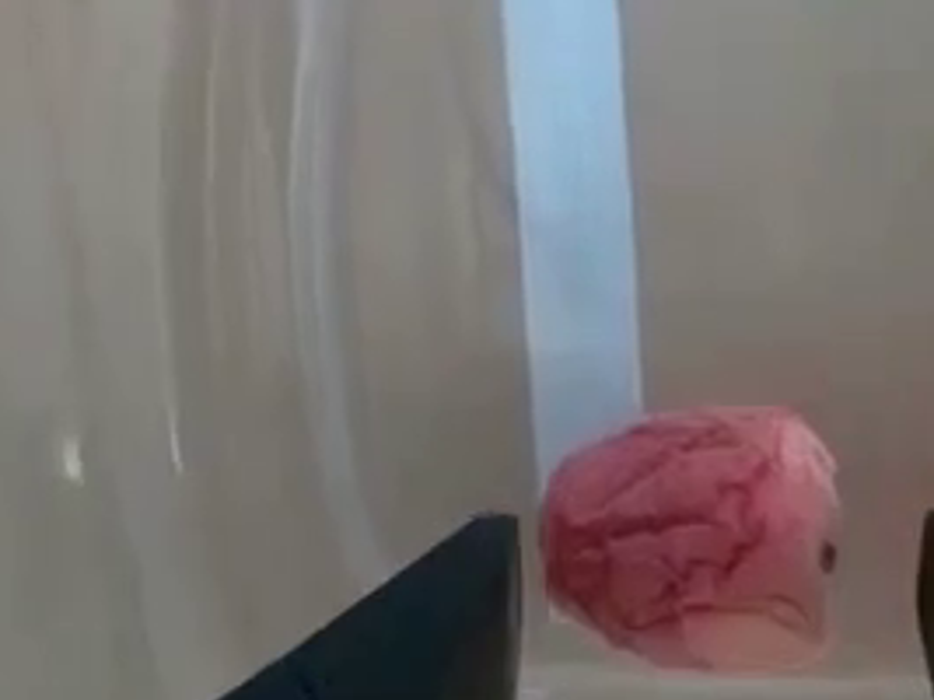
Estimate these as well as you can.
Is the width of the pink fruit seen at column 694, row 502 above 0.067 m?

No.

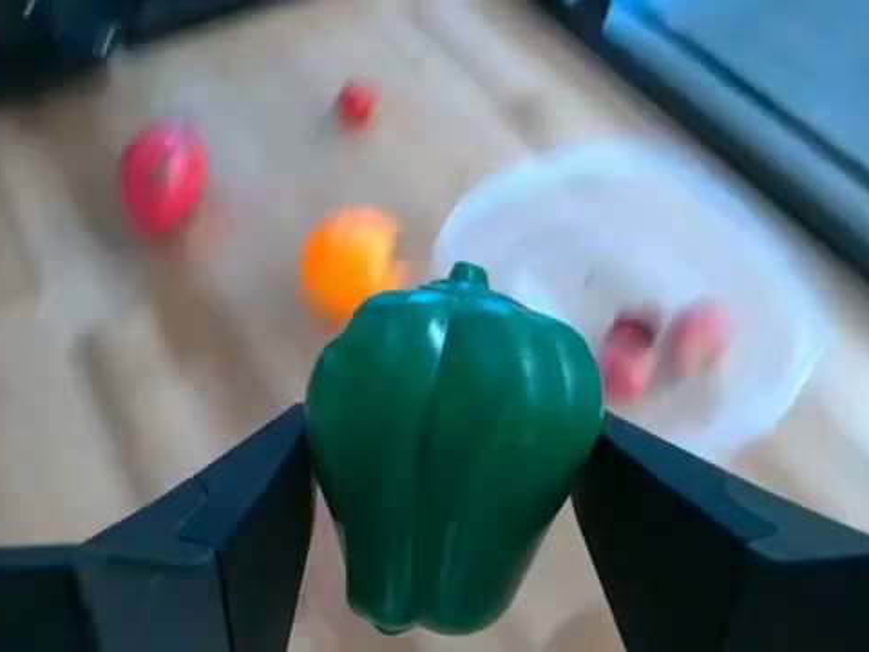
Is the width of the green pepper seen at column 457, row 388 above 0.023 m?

Yes.

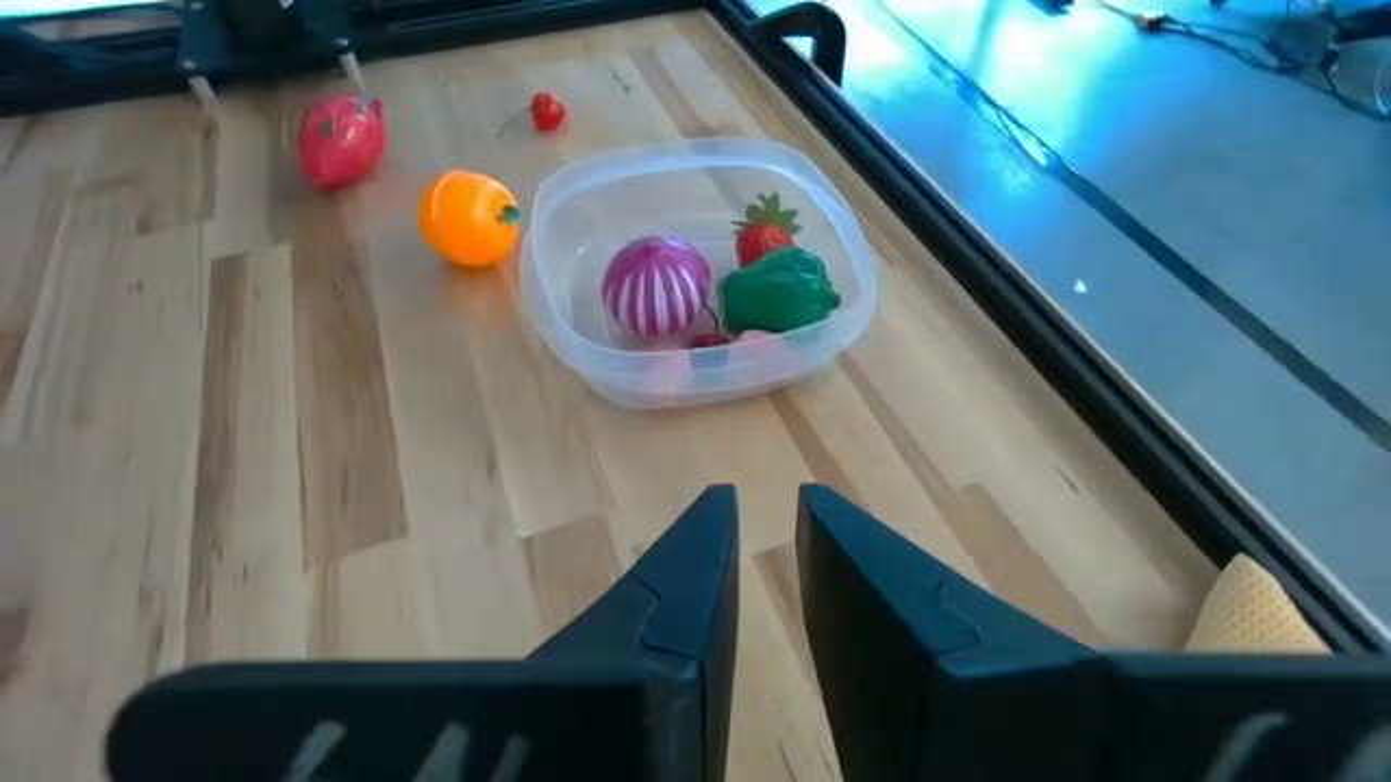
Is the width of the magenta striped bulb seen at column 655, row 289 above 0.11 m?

No.

